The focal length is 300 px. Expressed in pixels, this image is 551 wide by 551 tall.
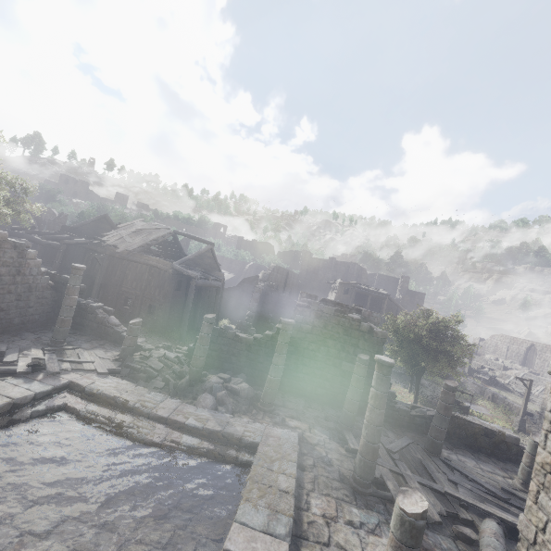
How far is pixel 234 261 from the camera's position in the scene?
6315cm

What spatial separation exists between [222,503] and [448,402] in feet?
30.8

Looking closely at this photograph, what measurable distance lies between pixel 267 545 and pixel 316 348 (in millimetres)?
9710

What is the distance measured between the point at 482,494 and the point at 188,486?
964 centimetres

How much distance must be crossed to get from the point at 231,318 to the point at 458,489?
33.2m

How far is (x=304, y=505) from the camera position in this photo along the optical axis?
766 centimetres

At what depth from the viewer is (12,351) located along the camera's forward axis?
12.3 meters

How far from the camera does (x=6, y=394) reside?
28.7ft

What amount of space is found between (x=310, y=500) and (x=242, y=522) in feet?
7.99

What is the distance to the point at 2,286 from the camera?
13.5 meters

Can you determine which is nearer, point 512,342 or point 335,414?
point 335,414

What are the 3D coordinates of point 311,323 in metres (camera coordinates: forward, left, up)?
(15.30, -1.88, -2.55)

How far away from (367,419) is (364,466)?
1314 mm

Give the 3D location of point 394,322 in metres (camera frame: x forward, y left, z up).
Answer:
(26.90, -10.87, -4.42)

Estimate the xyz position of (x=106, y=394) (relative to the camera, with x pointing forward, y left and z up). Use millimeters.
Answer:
(10385, 5872, -4182)

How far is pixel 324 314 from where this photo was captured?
50.0ft

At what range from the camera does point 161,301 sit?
956 inches

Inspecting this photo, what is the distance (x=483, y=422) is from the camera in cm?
1431

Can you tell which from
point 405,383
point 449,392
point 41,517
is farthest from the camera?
point 405,383

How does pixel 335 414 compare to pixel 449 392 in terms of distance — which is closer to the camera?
pixel 449 392

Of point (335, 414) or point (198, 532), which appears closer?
point (198, 532)

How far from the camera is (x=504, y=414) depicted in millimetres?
30229

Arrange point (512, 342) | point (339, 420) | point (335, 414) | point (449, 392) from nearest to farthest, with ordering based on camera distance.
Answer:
point (449, 392) → point (339, 420) → point (335, 414) → point (512, 342)
